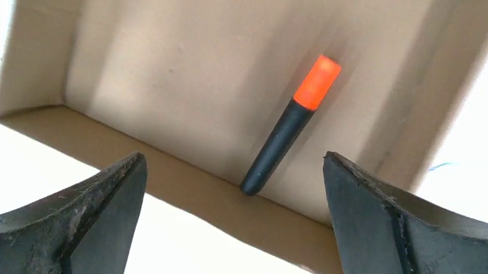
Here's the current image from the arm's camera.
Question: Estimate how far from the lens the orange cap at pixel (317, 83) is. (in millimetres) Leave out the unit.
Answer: 212

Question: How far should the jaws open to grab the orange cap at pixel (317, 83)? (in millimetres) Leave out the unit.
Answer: 16

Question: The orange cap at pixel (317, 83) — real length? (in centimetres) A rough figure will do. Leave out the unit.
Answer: 3

